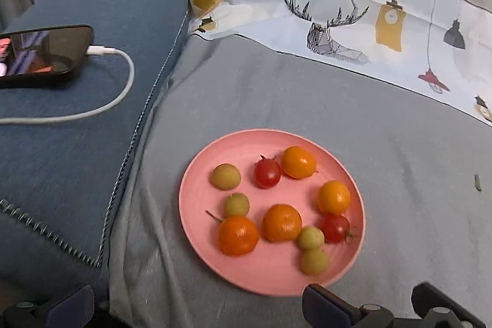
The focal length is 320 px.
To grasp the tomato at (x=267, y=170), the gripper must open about 3 cm.
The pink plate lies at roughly 30 cm from the camera.
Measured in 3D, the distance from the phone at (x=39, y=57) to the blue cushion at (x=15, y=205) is 13 cm.
